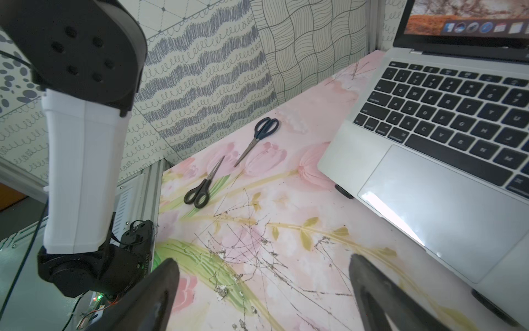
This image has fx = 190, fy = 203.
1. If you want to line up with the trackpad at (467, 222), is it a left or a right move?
right
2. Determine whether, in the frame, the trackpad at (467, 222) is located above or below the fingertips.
above
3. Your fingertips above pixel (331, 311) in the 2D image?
yes
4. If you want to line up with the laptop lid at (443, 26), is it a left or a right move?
right
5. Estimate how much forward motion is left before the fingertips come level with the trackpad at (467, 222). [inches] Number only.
3.5
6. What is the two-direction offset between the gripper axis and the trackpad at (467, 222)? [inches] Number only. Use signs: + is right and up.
[8.7, -2.2]
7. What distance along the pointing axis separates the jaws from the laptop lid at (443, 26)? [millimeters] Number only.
226
